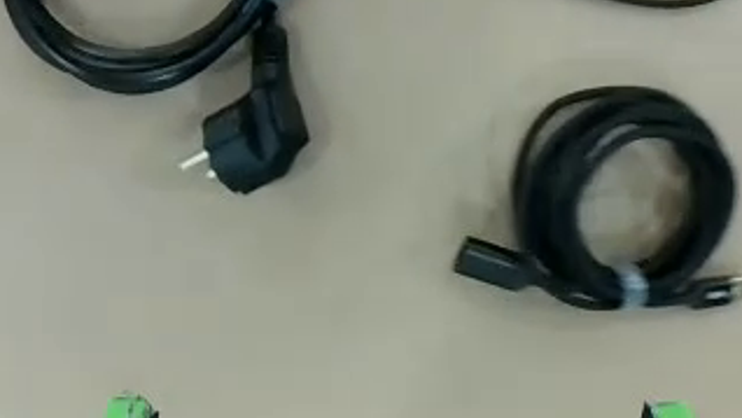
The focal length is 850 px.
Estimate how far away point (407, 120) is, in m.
0.371
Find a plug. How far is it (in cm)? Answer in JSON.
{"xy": [257, 136], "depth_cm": 33.6}
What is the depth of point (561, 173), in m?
0.359
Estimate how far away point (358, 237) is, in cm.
37.2
